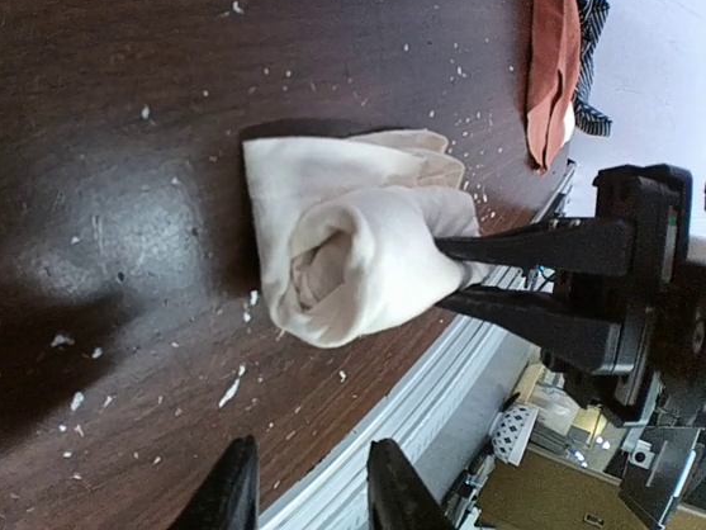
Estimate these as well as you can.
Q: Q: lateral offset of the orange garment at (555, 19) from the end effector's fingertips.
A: right: 20.5 cm
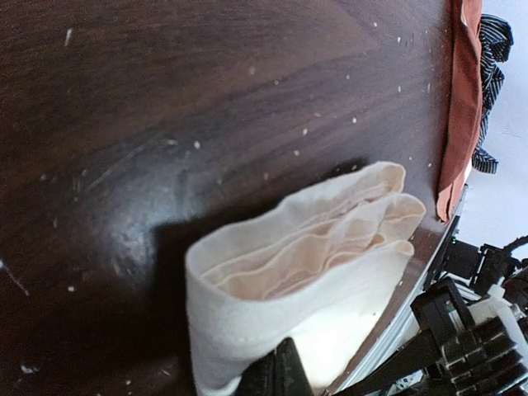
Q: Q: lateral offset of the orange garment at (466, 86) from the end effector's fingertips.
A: right: 18.1 cm
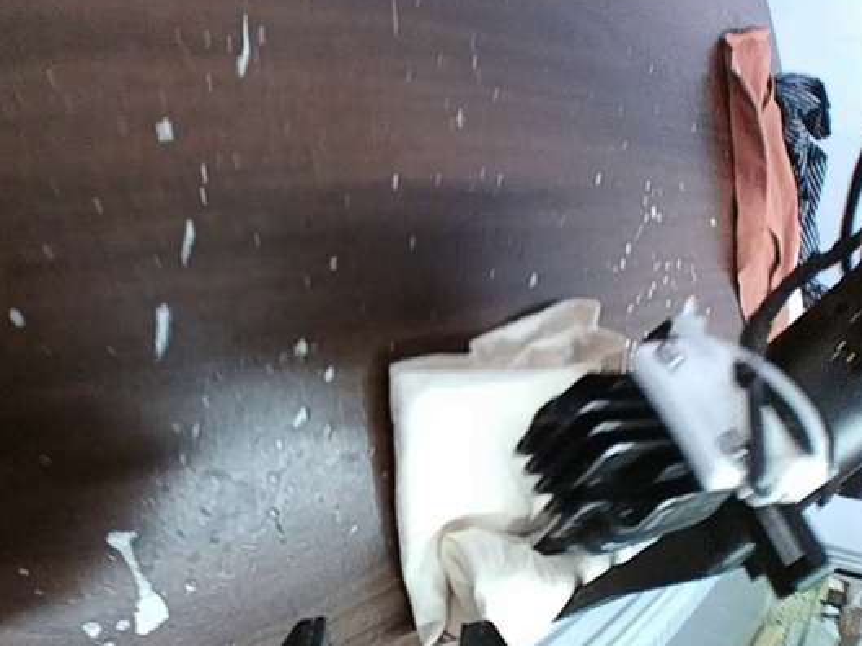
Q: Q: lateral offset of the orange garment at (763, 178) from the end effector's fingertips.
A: right: 28.8 cm
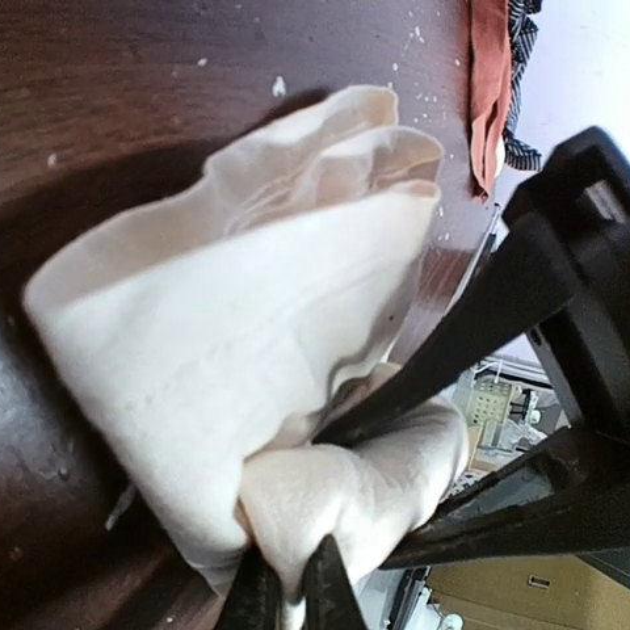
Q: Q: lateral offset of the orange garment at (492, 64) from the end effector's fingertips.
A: right: 15.1 cm
